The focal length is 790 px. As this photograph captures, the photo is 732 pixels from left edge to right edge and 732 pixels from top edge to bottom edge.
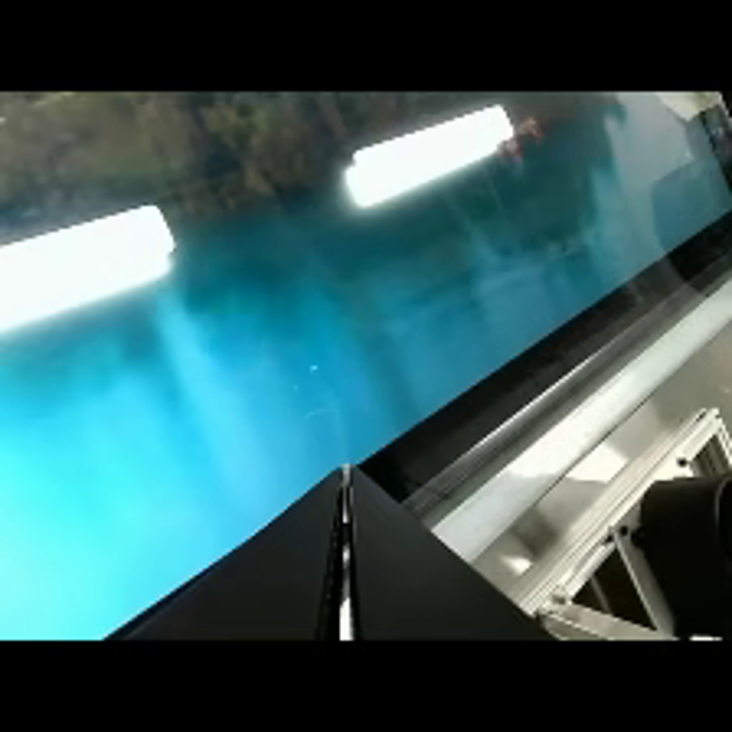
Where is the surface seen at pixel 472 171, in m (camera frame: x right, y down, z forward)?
(0.117, -0.185, 0.701)

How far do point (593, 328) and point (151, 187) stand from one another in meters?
0.463

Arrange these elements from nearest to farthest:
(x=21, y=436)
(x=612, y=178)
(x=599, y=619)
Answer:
(x=21, y=436) < (x=599, y=619) < (x=612, y=178)

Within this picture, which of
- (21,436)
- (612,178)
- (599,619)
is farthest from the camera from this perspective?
(612,178)

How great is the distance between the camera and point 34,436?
429 millimetres

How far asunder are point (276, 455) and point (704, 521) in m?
0.376

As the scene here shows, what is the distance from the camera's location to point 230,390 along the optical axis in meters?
0.510

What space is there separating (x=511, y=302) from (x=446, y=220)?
98 mm

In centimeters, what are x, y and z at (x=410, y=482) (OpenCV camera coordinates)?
(5.2, 7.8, 59.1)

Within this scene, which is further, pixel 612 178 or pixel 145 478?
pixel 612 178

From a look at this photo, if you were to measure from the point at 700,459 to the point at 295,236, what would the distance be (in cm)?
51.3

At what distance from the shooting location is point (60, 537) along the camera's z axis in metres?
0.428

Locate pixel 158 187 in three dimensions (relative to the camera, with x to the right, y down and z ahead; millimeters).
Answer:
(-117, -122, 503)

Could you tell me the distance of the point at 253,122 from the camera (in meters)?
0.559

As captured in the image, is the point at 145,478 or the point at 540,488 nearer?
the point at 145,478

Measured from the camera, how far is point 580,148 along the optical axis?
81.3cm

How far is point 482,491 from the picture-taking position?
61.8cm

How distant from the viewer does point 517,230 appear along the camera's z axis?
727 millimetres

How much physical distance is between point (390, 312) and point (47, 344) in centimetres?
26.6

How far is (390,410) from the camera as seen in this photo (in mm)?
591

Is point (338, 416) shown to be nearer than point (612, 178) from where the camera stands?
Yes

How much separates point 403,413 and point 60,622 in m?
0.286

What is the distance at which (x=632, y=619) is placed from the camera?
2.236ft
